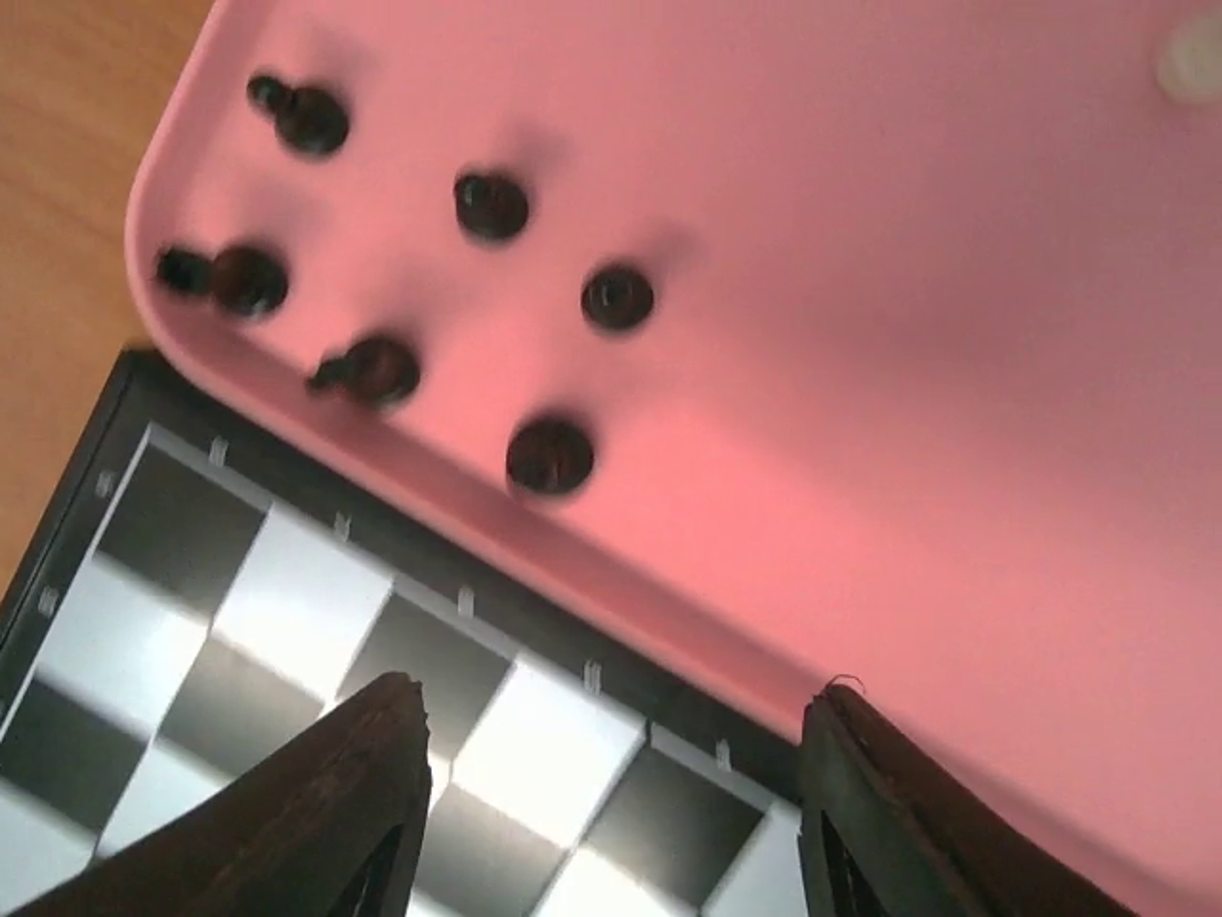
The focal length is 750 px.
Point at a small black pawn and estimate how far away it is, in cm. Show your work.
Pixel: (312, 119)
Endpoints: (265, 75), (338, 148)
Size in pixels = √((338 - 265)² + (148 - 75)²) = 103 px
Physical size ≈ 2.1 cm
Distance from the camera = focal length × physical size / size in pixels = 750 × 2.1 / 103 = 15.3 cm
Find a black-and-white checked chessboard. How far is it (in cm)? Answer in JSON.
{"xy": [210, 591], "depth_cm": 16.5}
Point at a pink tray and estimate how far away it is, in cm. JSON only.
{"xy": [905, 421], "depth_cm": 16.2}
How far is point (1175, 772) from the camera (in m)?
0.17
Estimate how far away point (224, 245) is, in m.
0.17
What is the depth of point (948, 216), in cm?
15.6
